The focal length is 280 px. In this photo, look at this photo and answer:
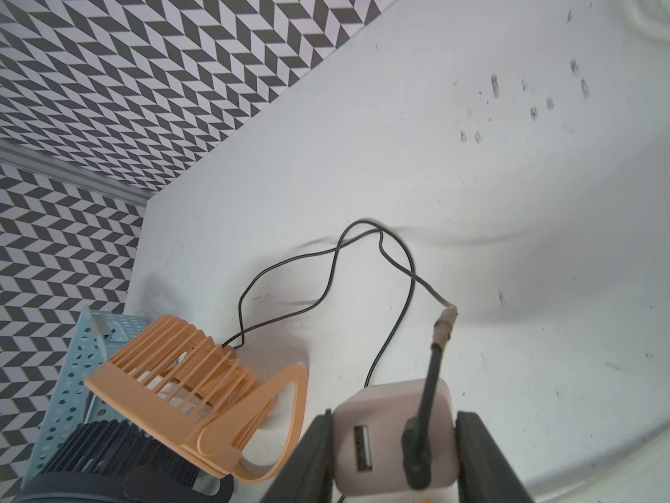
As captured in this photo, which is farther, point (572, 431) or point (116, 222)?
point (116, 222)

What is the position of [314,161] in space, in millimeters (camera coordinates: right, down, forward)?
(-21, -99, 342)

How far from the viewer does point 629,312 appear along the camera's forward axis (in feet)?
0.422

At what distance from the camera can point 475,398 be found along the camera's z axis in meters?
0.168

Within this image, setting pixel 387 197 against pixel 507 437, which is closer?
pixel 507 437

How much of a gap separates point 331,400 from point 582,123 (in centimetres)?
26.9

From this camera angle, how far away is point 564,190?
163 millimetres

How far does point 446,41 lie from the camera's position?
257 mm

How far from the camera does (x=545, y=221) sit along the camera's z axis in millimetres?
166

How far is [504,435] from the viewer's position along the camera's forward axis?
0.153m

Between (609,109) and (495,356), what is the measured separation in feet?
0.534

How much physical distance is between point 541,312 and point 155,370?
0.258m

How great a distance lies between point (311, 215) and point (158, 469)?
26.2 centimetres

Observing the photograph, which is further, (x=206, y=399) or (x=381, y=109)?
(x=381, y=109)

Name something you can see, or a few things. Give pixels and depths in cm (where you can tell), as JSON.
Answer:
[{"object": "orange desk fan", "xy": [183, 369], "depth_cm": 21.7}, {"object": "pale pink adapter plug", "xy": [390, 405]}]

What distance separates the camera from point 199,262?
0.477 meters

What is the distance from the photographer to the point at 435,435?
67mm

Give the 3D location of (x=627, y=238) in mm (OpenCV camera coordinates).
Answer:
(163, -7, 136)
